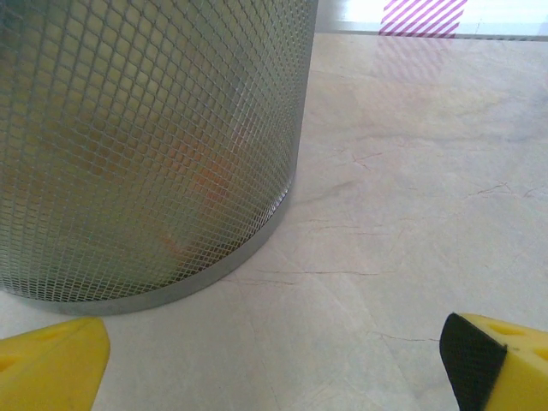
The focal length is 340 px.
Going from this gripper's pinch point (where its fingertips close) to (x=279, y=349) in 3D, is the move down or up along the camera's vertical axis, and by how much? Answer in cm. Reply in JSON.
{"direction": "down", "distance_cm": 3.1}

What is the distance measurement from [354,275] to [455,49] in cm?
30.9

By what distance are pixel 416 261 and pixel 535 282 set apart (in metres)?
0.060

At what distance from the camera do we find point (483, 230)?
0.197 metres

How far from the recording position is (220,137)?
11.5cm

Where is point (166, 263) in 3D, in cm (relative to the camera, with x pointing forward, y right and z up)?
(14.5, -4.5, -2.4)

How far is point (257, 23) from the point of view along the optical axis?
0.101 m

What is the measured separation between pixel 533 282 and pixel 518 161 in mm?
103

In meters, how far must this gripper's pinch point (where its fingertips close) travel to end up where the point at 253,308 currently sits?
0.079

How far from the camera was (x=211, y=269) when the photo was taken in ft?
0.547

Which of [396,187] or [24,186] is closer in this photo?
[24,186]

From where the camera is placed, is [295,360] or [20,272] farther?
[295,360]

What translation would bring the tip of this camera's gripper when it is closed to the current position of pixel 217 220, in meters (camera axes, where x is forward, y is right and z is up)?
(0.051, -0.024, 0.029)

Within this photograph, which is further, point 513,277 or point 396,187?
point 396,187

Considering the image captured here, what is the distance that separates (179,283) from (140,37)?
0.113 meters

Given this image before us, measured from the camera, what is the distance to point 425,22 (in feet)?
1.273

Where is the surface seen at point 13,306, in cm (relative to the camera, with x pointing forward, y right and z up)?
(17.3, -13.3, -5.2)

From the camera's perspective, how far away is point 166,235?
131mm

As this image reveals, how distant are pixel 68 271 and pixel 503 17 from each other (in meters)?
0.484

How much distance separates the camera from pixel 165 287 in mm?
157

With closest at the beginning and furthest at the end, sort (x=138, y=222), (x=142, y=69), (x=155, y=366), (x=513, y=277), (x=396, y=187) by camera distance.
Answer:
(x=142, y=69) < (x=138, y=222) < (x=155, y=366) < (x=513, y=277) < (x=396, y=187)

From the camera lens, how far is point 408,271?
0.594 feet

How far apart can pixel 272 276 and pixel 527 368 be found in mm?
127

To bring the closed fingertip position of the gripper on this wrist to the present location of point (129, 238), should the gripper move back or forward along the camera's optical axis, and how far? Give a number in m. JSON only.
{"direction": "forward", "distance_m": 0.029}

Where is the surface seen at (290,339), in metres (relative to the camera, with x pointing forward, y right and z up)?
(0.158, 0.010, -0.063)

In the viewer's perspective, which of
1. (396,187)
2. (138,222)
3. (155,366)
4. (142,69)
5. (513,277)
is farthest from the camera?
(396,187)

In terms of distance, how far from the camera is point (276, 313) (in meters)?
0.167
